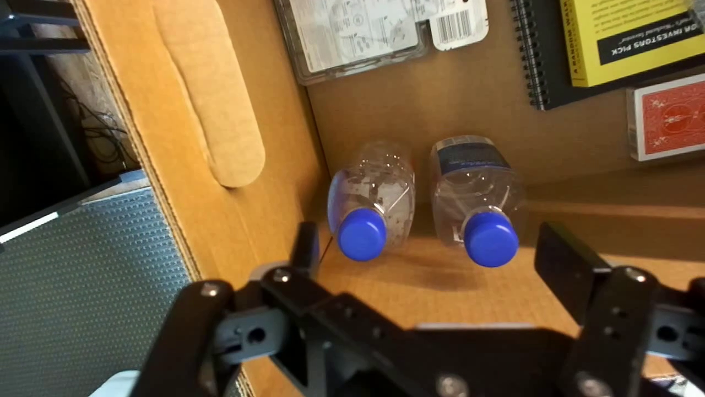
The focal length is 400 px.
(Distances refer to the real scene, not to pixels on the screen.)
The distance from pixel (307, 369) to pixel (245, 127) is 14.2 cm.
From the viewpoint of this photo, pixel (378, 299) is 26.6 cm away.
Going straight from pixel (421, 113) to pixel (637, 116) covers 18.7 cm.
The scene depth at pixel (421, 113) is 39.0 cm.
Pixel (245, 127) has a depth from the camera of 21.1 cm.
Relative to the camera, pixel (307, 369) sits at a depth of 10.3 cm.
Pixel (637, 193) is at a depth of 34.4 cm.
